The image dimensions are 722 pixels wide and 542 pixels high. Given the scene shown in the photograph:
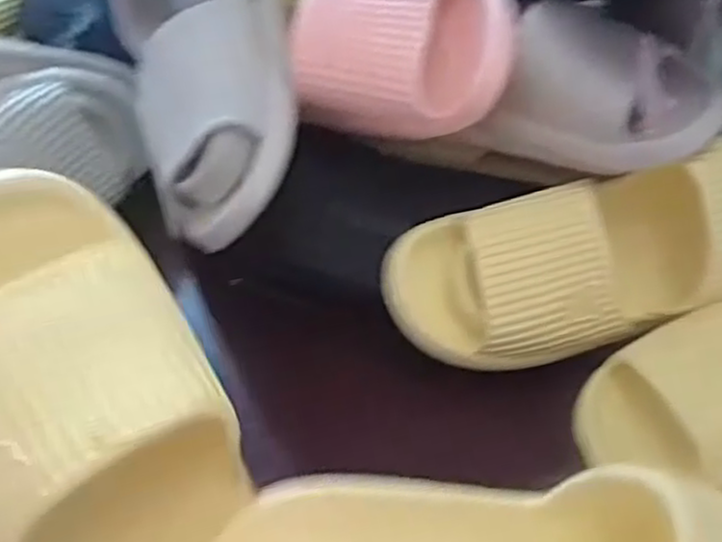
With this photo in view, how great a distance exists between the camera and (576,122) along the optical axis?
0.442m

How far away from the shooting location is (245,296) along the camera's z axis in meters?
0.587

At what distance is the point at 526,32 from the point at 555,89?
36 mm

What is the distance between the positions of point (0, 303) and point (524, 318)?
0.288 m

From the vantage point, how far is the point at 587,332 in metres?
0.450

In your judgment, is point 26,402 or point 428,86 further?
point 428,86

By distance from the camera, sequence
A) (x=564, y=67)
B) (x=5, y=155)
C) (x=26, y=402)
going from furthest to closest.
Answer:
(x=5, y=155) → (x=564, y=67) → (x=26, y=402)

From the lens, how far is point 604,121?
0.429m

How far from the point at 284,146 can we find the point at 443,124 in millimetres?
95

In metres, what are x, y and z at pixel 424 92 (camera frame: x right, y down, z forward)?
(0.040, -0.101, 0.440)

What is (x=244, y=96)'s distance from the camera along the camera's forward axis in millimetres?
462

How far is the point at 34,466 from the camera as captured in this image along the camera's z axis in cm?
25.6

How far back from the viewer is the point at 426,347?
487 millimetres

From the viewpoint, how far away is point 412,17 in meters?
0.447

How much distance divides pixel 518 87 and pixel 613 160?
0.239ft

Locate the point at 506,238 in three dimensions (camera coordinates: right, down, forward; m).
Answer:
(0.094, -0.019, 0.462)

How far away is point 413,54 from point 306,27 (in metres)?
0.067

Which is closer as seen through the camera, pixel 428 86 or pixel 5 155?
pixel 428 86

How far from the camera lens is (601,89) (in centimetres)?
42.2

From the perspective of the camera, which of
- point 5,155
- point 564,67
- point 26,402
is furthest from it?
point 5,155

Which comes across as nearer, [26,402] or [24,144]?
[26,402]

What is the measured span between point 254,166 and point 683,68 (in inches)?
10.52

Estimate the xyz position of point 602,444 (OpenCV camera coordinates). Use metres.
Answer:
(0.141, 0.101, 0.409)
